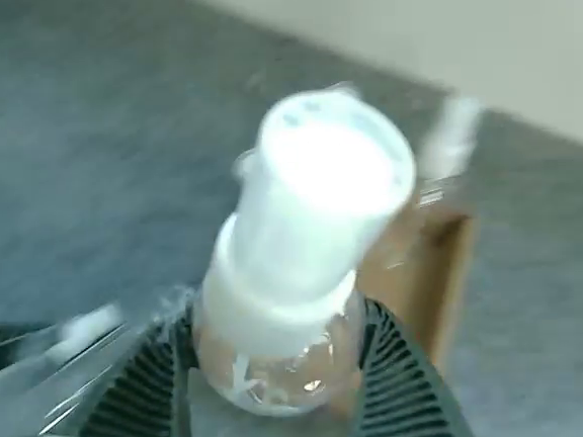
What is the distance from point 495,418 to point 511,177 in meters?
0.202

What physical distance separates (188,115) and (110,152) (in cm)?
7.5

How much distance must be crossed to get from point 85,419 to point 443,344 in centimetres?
24.2

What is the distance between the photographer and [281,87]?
43.9 centimetres

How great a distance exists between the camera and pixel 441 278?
324 millimetres

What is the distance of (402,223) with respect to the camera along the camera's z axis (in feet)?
1.179

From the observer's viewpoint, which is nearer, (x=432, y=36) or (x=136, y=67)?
(x=432, y=36)

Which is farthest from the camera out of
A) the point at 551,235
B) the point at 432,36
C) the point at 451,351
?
the point at 432,36

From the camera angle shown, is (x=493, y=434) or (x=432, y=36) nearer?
(x=493, y=434)

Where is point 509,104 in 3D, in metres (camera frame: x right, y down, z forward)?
(0.200, -0.105, 0.422)

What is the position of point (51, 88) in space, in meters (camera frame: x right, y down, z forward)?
(-0.223, -0.121, 0.430)

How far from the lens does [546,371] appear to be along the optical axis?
1.024ft

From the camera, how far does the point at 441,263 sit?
1.104 ft

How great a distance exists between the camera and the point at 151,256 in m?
0.347

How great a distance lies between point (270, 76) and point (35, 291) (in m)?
0.277

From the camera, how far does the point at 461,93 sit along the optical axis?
437mm

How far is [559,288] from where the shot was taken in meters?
0.344
